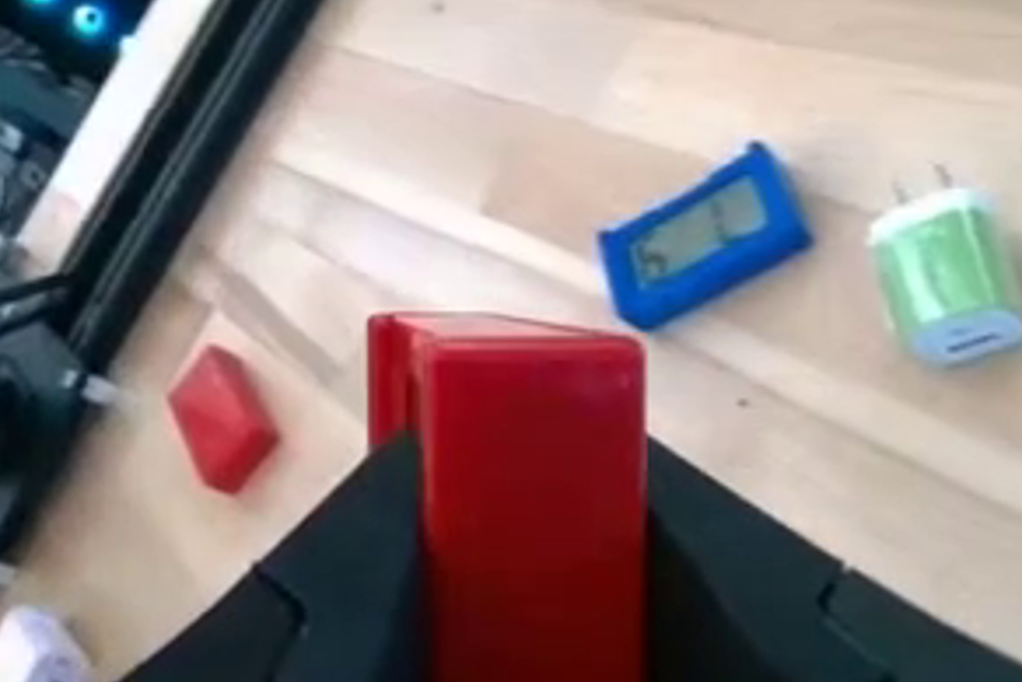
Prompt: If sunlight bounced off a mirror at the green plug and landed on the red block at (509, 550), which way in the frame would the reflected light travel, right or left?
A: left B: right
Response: A

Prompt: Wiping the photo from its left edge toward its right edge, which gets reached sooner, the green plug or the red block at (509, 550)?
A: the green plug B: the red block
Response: B

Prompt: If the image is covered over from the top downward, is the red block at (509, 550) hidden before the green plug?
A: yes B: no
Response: B

